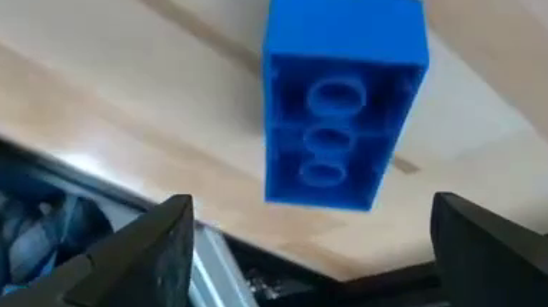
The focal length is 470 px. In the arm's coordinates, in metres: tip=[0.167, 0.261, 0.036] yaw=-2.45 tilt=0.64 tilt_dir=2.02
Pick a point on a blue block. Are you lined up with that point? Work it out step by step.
Blue block: pixel (345, 40)
Where the gripper would land, going straight down: (316, 150)
Offset right in the picture ≈ 0.002 m
Offset up in the picture ≈ 0.032 m
Picture right, in the arm's axes = (cos(yaw), sin(yaw)) = (cos(-2.45), sin(-2.45)) = (-0.770, -0.638)
Picture up, in the arm's axes = (-sin(yaw), cos(yaw)) = (0.638, -0.770)
Move = offset right × picture right + offset up × picture up = 0.002 × (-0.770, -0.638) + 0.032 × (0.638, -0.770) = (0.019, -0.026) m
New position = tip + move = (0.167, 0.261) + (0.019, -0.026) = (0.186, 0.235) m
Distance to move = √(0.019² + (-0.026)²) = 0.032 m
Lined up (within 0.02 m)? 0.032 ≥ 0.02, so no
